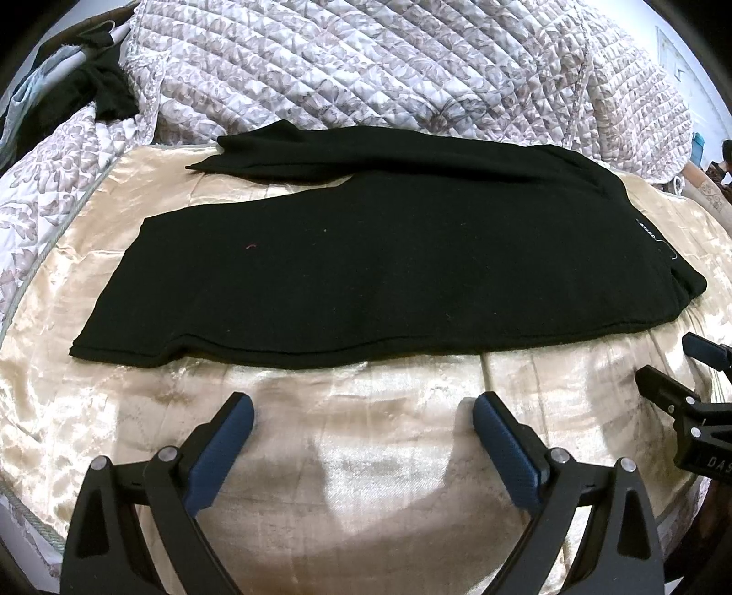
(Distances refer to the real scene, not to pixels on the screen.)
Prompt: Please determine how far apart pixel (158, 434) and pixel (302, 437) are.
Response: about 0.072 meters

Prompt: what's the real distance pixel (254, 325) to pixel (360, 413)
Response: about 0.068 meters

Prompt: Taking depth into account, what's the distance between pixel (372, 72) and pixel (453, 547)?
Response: about 0.513 meters

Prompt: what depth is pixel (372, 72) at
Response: about 0.310 meters

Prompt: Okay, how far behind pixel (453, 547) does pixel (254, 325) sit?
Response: about 0.061 meters

